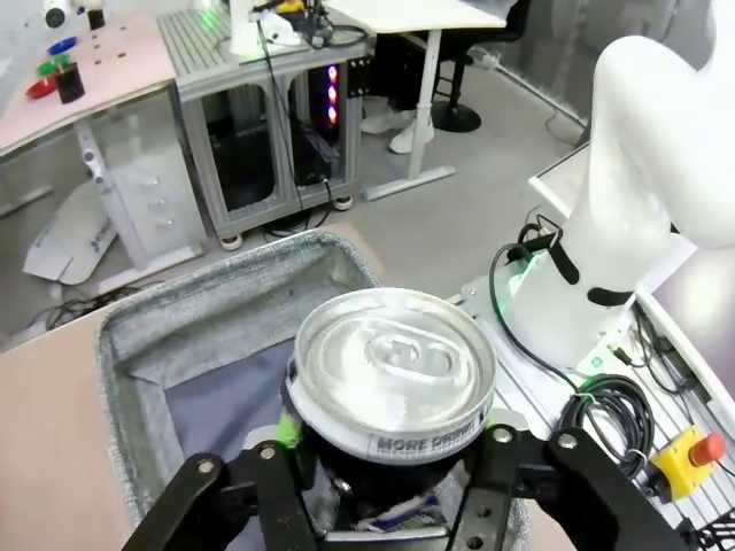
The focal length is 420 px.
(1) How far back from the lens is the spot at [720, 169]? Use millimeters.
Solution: 209 millimeters
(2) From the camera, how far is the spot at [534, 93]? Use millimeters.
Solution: 2593 millimeters
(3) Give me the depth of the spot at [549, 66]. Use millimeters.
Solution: 2350 millimeters
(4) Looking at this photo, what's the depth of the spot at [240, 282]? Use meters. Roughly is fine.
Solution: 0.32 meters
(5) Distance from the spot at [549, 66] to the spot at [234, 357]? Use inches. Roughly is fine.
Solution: 112 inches
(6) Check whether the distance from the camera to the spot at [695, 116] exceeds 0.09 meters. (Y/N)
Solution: Y
